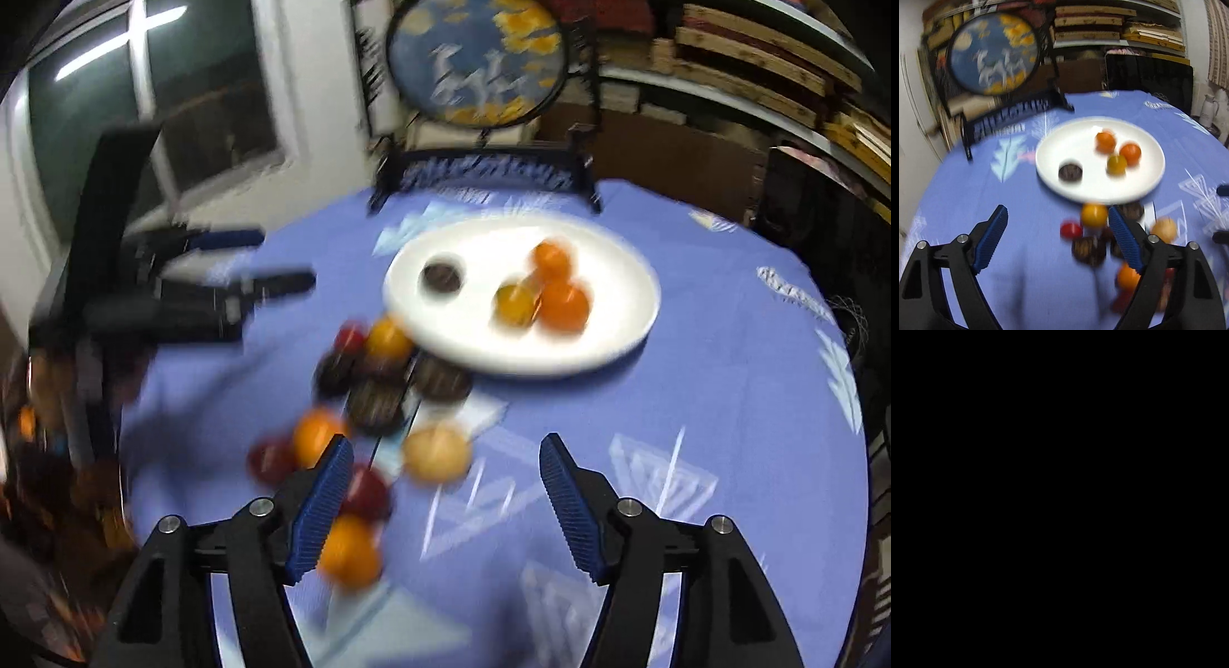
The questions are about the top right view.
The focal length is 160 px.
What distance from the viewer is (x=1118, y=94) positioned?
63.9cm

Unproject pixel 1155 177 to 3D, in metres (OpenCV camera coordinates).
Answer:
(0.155, 0.020, 0.232)

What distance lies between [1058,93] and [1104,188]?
40.4 centimetres

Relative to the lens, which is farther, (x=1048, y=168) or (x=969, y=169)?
(x=969, y=169)

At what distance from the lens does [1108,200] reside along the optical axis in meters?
0.202

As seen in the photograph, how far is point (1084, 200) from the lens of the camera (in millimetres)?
210

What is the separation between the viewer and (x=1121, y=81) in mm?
1053

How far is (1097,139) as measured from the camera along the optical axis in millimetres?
318

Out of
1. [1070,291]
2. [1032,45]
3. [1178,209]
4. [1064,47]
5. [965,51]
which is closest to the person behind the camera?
[1070,291]

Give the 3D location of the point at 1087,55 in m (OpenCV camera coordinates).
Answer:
(0.203, -0.892, 1.039)

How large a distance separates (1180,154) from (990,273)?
442 mm

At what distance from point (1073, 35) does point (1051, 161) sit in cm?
114.5

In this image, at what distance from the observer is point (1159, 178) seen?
0.712 feet

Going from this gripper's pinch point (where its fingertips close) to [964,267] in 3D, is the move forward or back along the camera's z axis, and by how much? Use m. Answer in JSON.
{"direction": "back", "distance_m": 0.083}

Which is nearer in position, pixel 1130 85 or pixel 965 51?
pixel 965 51

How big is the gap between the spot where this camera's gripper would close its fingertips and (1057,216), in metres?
0.110

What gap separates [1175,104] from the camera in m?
1.126

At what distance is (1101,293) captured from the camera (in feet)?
0.446

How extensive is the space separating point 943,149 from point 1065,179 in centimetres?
151.2

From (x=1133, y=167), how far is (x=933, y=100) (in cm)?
162.9

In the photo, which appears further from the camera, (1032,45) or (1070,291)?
(1032,45)

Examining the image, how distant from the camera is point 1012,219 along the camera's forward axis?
0.765ft

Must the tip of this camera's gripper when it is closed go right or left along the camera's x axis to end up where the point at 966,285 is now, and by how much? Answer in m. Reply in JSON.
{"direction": "left", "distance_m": 0.033}

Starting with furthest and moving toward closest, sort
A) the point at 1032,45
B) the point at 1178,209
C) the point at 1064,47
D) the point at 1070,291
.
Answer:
the point at 1064,47
the point at 1032,45
the point at 1178,209
the point at 1070,291

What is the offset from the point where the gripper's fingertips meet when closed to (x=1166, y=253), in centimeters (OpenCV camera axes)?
(5.8, 0.8, -7.3)

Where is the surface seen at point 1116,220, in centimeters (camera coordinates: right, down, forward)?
(3.7, 3.8, 9.9)

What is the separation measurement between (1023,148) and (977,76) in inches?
10.32
